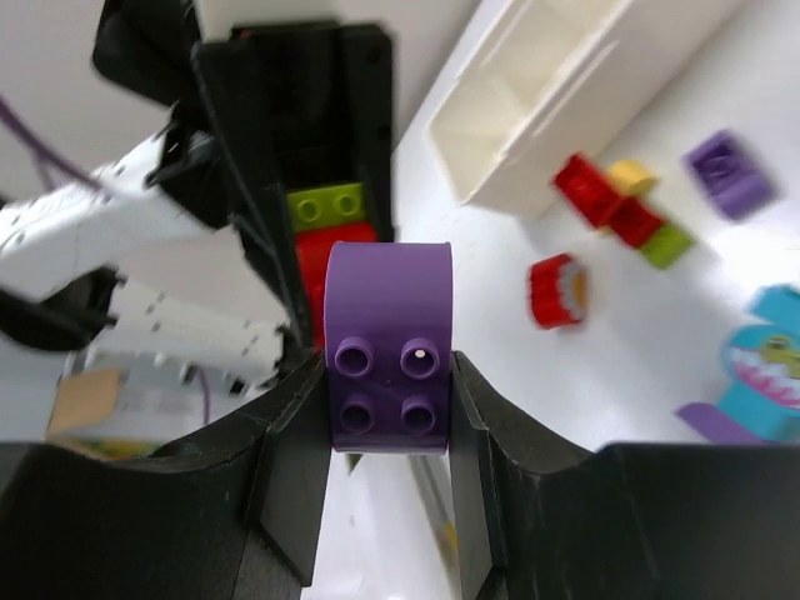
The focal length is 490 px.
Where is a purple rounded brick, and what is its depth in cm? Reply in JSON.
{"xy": [388, 290], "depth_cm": 12.1}
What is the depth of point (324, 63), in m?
0.21
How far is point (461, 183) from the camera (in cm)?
48.7
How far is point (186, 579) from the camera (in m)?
0.06
